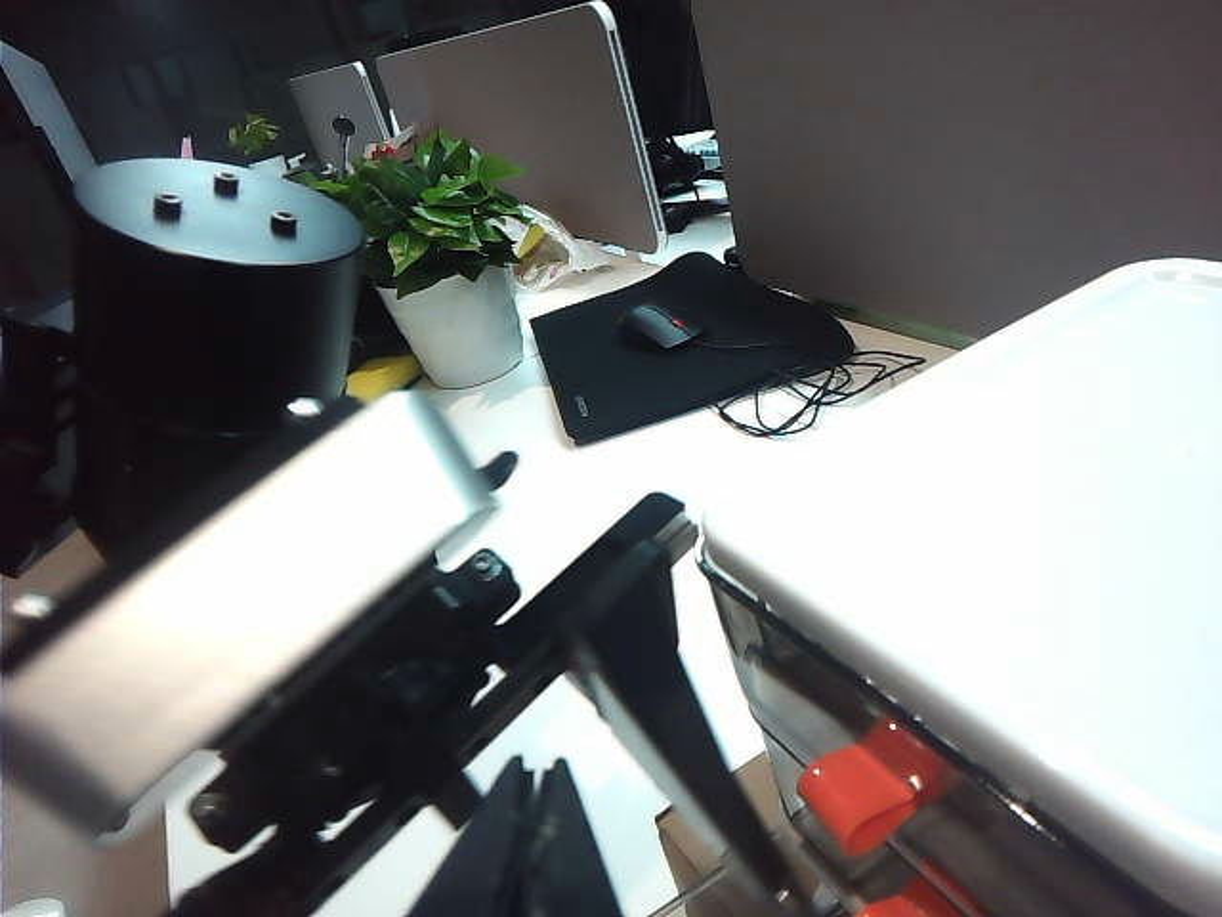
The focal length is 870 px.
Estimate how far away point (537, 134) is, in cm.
138.8
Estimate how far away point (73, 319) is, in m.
0.191
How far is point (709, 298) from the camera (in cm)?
98.1
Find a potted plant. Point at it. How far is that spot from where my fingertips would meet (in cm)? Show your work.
Where the fingertips would meet: pixel (540, 793), depth ≈ 9.6 cm
Potted plant: pixel (430, 209), depth ≈ 87.6 cm
Ahead = object depth − fingertip depth = 87.6 − 9.6 = 78.0 cm
Right of the fingertips ≈ -18.4 cm
Down from the fingertips ≈ -28.5 cm
Distance = √(ahead² + right² + down²) = √(78.0² + (-18.4)² + (-28.5)²) = 85.1 cm
